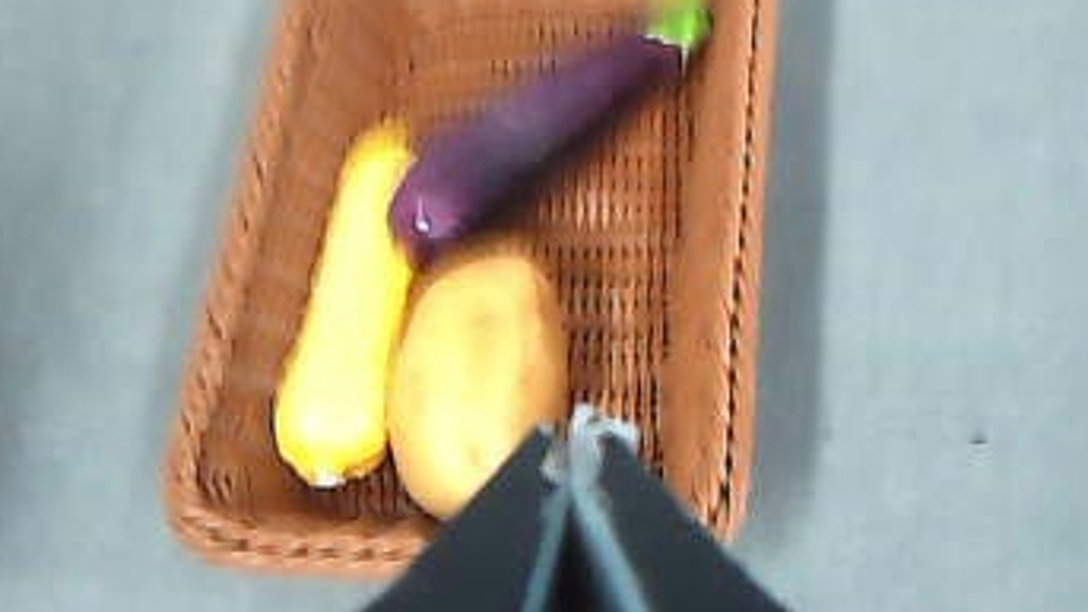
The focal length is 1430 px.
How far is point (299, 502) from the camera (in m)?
0.492
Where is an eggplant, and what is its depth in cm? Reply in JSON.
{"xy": [493, 153], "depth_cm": 50.8}
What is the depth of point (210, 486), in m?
0.463
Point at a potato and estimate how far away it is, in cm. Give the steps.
Pixel: (480, 369)
Endpoints: (390, 438), (554, 293)
Span in the image = sqrt((554 - 390)**2 + (438 - 293)**2) = 219 px
Real span ~ 7.3 cm
Distance = focal length * real span / span in the image = 1430 * 7.3 / 219 = 47.7 cm
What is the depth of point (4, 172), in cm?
61.9
